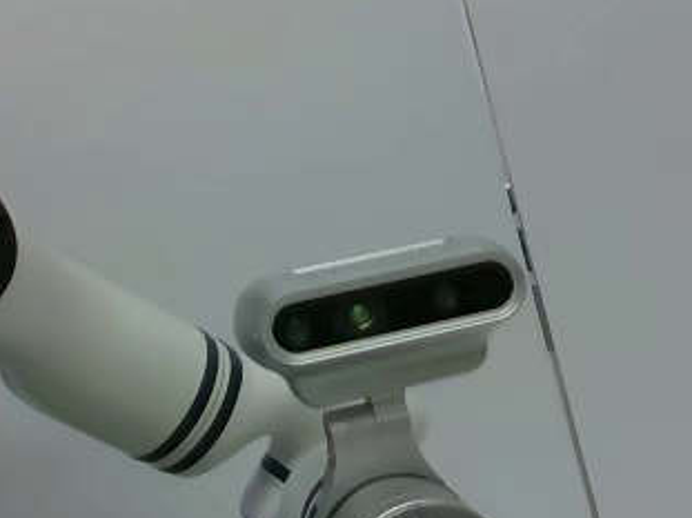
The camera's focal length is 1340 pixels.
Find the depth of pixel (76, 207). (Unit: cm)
About 82.0 cm.
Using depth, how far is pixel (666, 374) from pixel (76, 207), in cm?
About 37.1 cm.
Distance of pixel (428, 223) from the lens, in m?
About 0.815 m.
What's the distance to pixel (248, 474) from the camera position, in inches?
About 32.5 in.
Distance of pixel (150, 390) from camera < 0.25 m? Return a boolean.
False
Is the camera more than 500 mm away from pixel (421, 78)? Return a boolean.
True
